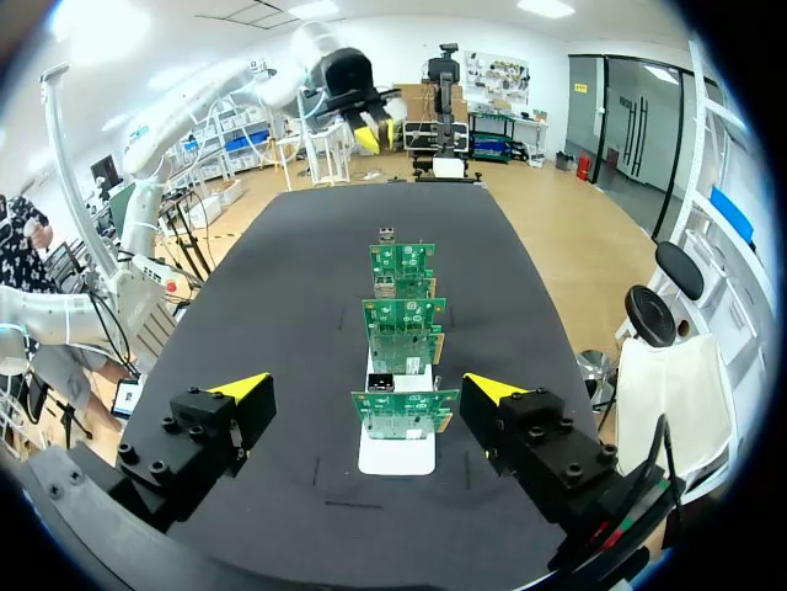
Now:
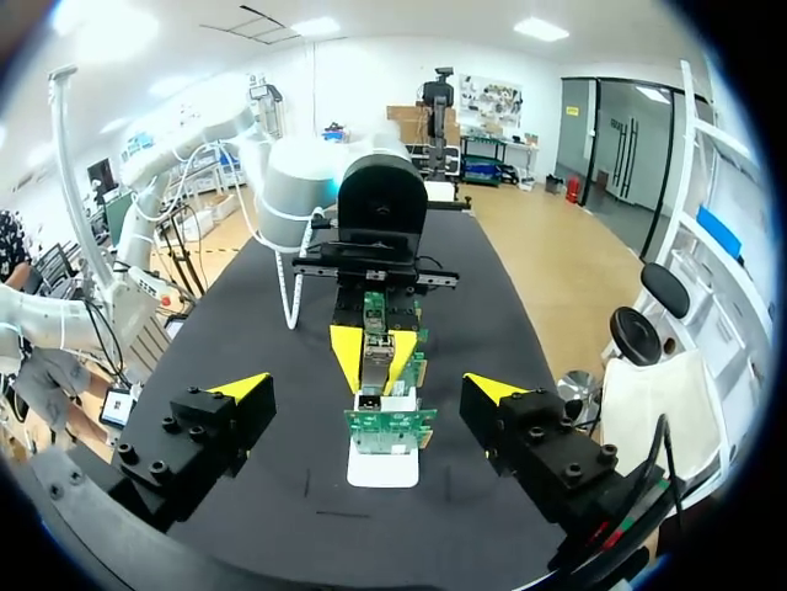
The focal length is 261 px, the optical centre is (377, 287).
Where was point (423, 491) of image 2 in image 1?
[439, 479]
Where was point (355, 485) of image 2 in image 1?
[367, 473]
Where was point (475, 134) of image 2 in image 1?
[483, 111]
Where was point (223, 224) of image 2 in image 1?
[230, 209]
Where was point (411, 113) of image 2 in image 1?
[417, 91]
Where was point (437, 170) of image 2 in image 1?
[445, 146]
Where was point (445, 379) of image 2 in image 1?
[464, 357]
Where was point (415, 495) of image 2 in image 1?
[430, 483]
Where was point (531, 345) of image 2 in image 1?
[551, 319]
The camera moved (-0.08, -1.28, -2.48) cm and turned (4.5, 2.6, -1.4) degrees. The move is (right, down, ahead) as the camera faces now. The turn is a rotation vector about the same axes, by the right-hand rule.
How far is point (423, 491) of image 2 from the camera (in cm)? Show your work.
In image 1: (439, 479)
Lens distortion: too large to triangulate
Depth by eye ≈ 21.6 cm
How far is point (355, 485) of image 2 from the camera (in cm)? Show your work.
In image 1: (367, 473)
Lens distortion: too large to triangulate
Depth by eye ≈ 22.3 cm
